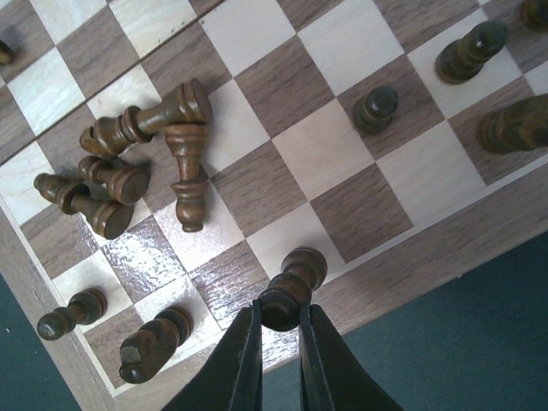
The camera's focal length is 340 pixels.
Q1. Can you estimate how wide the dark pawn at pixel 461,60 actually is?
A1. 1.1 cm.

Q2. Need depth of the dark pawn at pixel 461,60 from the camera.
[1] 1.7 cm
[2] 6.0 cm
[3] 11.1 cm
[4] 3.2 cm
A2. [3] 11.1 cm

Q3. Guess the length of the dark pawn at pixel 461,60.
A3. 2.5 cm.

